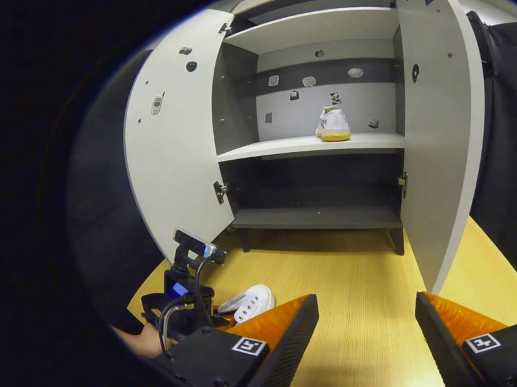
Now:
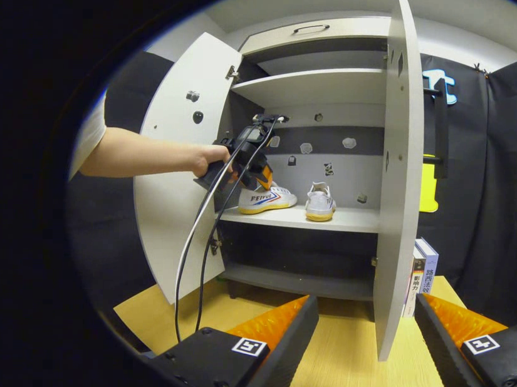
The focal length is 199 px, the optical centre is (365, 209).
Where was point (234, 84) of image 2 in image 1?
[228, 36]
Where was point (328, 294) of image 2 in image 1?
[351, 225]
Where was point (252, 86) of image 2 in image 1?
[247, 34]
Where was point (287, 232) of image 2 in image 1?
[298, 165]
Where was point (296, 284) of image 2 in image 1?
[314, 219]
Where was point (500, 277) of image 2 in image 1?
[514, 211]
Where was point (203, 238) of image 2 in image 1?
[207, 188]
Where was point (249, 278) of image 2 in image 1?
[262, 222]
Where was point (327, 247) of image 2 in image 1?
[340, 180]
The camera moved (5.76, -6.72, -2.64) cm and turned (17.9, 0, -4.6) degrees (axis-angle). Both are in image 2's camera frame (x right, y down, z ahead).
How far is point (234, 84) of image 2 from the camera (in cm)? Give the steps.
Match in image 1: (228, 36)
Lens distortion: too large to triangulate
Depth by eye ~ 39.7 cm
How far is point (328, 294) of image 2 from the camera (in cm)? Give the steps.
Match in image 1: (351, 225)
Lens distortion: too large to triangulate
Depth by eye ~ 45.8 cm
